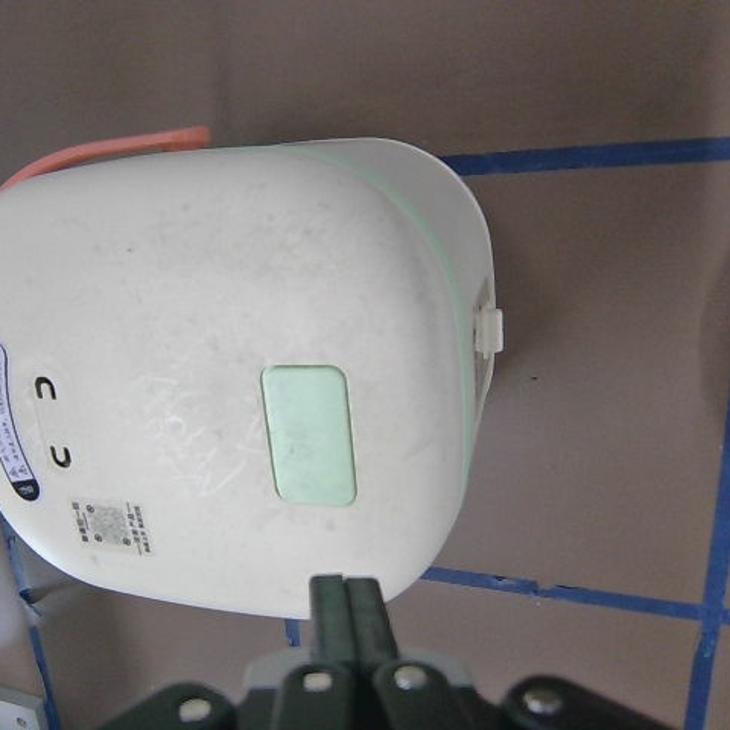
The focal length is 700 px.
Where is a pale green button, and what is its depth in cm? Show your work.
Location: (307, 406)
Edges: (269, 440), (349, 431)
Size in the image = sqrt((349 - 269)**2 + (440 - 431)**2) = 81 px
True size ~ 2.5 cm
Distance = focal length * true size / size in the image = 700 * 2.5 / 81 = 21.6 cm
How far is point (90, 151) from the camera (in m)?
0.252
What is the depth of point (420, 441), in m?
0.205
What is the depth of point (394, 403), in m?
0.201
